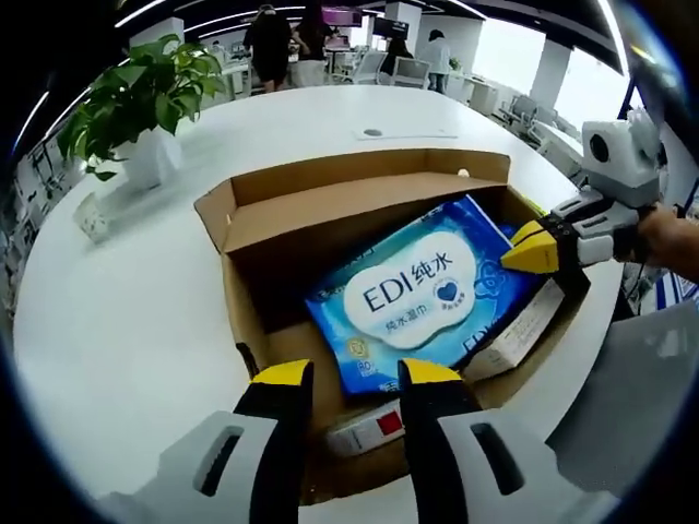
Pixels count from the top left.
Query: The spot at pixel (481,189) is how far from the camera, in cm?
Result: 21 cm
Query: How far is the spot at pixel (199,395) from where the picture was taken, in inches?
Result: 6 in
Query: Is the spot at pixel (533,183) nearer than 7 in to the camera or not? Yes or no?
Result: No
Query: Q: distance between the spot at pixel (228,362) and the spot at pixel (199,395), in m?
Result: 0.05 m
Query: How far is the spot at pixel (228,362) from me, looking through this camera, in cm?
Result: 17 cm
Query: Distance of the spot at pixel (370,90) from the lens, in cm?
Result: 76 cm
